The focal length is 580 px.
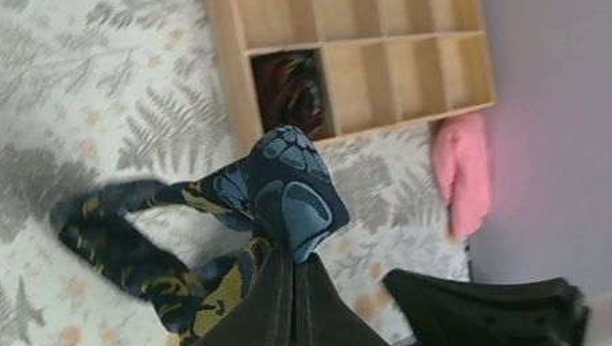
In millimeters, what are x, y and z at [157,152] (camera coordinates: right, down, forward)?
(-151, -20, 588)

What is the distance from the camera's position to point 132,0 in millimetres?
579

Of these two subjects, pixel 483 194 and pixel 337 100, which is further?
pixel 483 194

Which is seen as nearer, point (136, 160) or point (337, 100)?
point (136, 160)

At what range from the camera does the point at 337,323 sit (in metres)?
0.093

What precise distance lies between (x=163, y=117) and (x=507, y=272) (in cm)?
62.5

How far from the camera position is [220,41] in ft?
2.048

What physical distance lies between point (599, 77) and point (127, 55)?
24.19 inches

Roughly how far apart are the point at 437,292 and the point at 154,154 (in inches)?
12.64

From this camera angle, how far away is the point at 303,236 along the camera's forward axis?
0.148 m

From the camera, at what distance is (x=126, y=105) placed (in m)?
0.569

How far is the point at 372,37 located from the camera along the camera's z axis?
0.751m

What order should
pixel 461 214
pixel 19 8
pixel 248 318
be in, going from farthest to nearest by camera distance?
pixel 461 214
pixel 19 8
pixel 248 318

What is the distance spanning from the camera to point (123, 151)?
0.566 m

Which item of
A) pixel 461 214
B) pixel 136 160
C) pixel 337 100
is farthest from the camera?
pixel 461 214

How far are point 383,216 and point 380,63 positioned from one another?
0.206 metres

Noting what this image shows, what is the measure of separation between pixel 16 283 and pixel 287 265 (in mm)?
451

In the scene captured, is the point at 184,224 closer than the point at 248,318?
No

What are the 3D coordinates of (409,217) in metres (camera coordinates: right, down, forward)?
(0.148, 0.064, 0.834)

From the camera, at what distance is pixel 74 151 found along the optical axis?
1.756 ft

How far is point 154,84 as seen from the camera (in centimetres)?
59.0

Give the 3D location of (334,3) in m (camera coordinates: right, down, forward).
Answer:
(0.037, -0.218, 0.750)

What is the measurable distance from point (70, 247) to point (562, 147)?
0.675 metres
